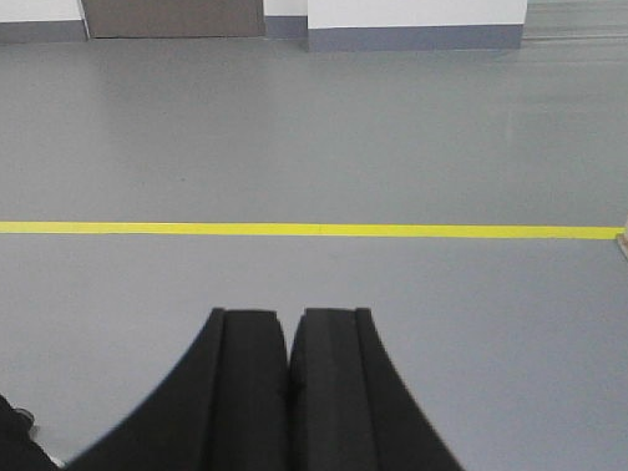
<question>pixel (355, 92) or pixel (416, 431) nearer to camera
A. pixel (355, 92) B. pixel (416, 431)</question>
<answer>B. pixel (416, 431)</answer>
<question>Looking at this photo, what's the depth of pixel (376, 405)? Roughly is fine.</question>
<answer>0.1 meters</answer>
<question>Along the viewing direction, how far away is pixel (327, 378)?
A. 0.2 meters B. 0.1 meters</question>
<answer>B. 0.1 meters</answer>
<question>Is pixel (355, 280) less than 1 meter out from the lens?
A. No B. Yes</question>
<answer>A. No</answer>
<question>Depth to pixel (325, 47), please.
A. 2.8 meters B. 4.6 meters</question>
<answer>A. 2.8 meters</answer>
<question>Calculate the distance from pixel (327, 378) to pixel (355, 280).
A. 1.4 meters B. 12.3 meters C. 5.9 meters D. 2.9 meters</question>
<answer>A. 1.4 meters</answer>
